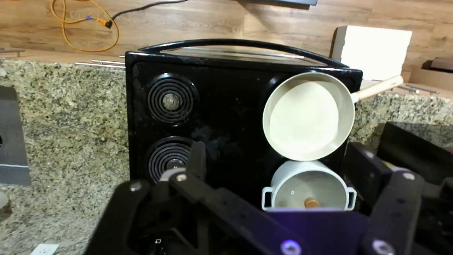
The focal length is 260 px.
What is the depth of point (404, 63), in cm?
172.2
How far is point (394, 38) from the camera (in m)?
1.565
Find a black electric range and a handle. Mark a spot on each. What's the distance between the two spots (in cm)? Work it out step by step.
Black electric range: at (200, 89), depth ≈ 83.5 cm
Handle: at (390, 83), depth ≈ 78.9 cm
Gap in the image plane ≈ 58.3 cm
Depth gap = 83.5 - 78.9 = 4.6 cm
Total distance = sqrt(gap in the image plane^2 + depth gap^2) = sqrt(58.3^2 + 4.6^2) = 58.5 cm
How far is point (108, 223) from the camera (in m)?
0.087
